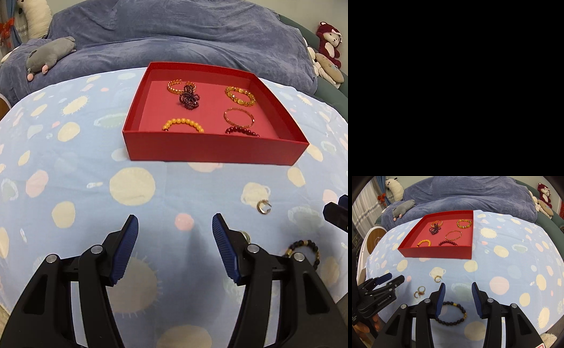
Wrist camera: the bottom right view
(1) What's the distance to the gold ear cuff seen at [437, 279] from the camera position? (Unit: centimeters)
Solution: 19.6 centimeters.
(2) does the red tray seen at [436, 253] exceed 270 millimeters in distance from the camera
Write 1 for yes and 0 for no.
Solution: 0
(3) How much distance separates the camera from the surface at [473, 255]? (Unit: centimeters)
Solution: 22.1 centimeters.
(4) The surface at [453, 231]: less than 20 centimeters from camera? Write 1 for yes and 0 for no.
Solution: 0
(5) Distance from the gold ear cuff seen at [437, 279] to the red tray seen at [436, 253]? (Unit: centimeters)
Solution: 6.7 centimeters.
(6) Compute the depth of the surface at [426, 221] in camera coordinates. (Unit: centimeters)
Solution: 36.2 centimeters.
